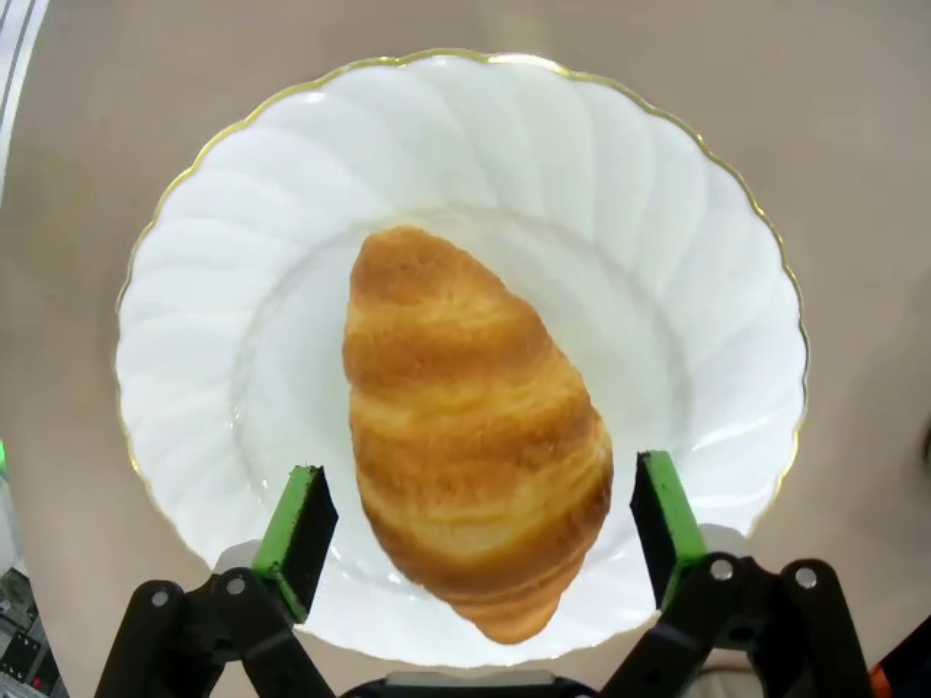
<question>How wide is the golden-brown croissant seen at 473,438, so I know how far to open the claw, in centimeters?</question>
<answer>approximately 6 centimeters</answer>
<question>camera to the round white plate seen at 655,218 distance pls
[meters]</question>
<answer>approximately 0.12 meters</answer>
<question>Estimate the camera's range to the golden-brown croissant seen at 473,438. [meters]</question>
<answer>approximately 0.12 meters</answer>
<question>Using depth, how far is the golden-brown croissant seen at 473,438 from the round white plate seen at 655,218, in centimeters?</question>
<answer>approximately 7 centimeters</answer>
